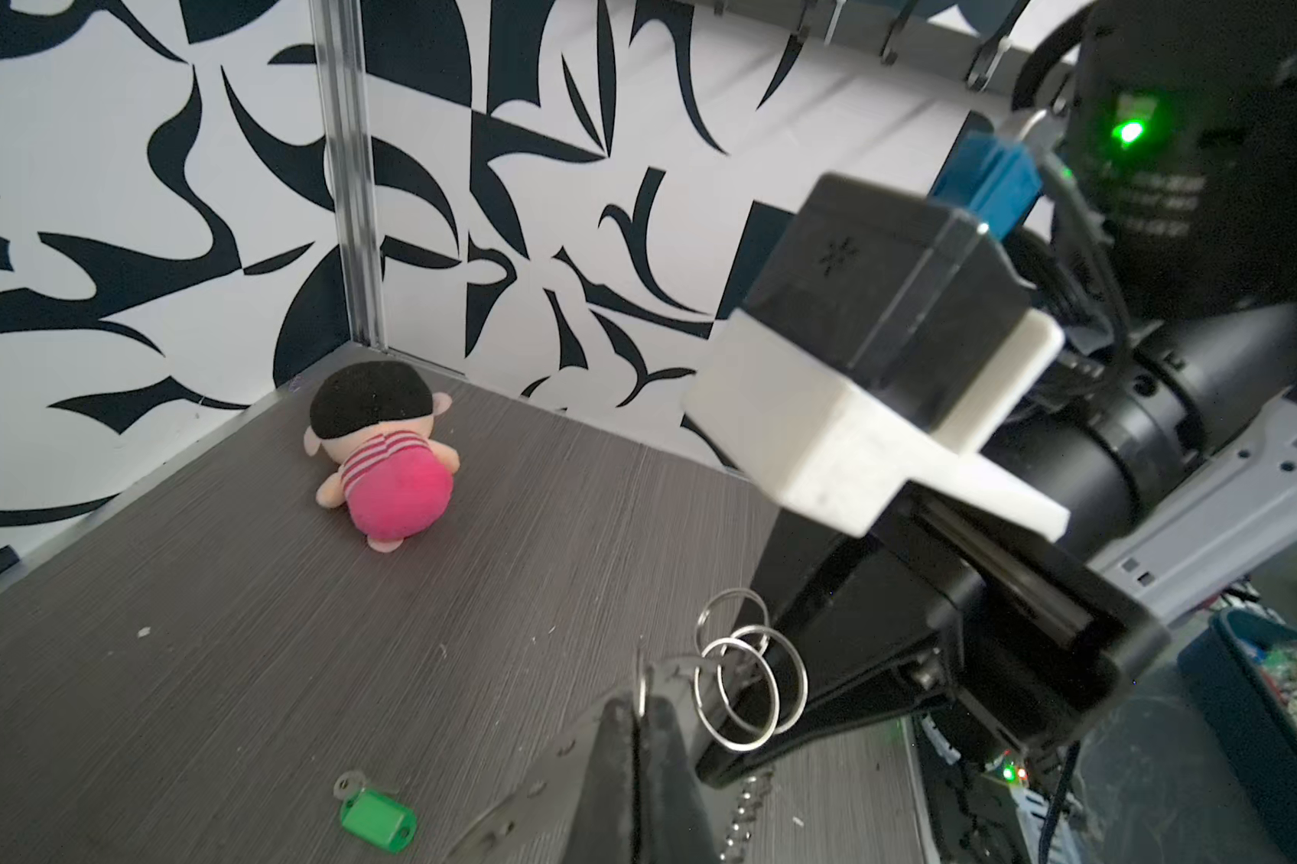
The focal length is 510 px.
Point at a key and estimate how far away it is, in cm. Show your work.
Pixel: (375, 815)
Opposite edges: (335, 788), (410, 843)
Span in pixels = √((410 - 335)² + (843 - 788)²) = 93 px
Real span ≈ 6.1 cm
Distance = focal length × real span / span in pixels = 510 × 6.1 / 93 = 33.5 cm
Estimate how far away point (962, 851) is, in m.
0.385
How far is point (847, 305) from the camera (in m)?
0.074
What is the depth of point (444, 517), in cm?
51.9
